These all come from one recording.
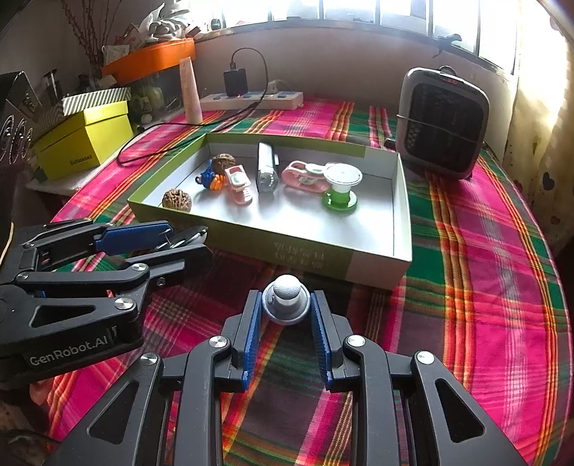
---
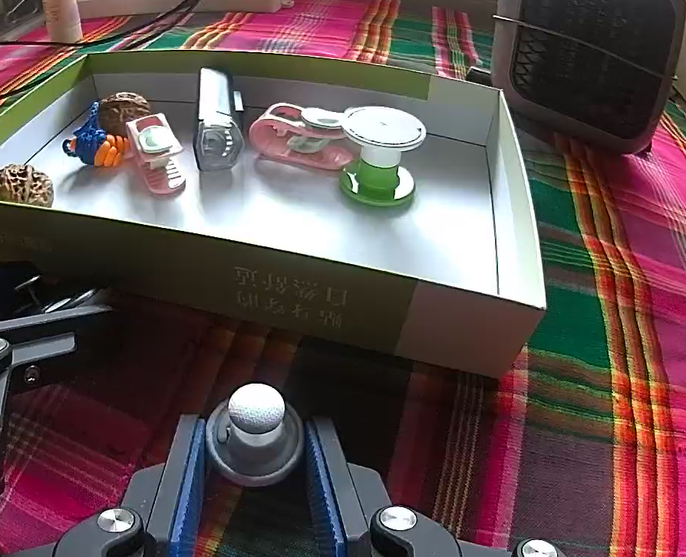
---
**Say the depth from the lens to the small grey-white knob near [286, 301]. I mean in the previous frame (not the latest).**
approximately 106 millimeters

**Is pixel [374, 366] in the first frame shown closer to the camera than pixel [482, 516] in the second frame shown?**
yes

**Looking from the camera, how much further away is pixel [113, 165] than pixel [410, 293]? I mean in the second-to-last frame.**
approximately 184 millimeters

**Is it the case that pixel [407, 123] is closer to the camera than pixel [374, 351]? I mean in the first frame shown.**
no

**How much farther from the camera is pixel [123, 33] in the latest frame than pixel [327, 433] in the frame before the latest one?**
272 millimeters

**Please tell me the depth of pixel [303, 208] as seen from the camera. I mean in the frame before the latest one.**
approximately 212 millimeters

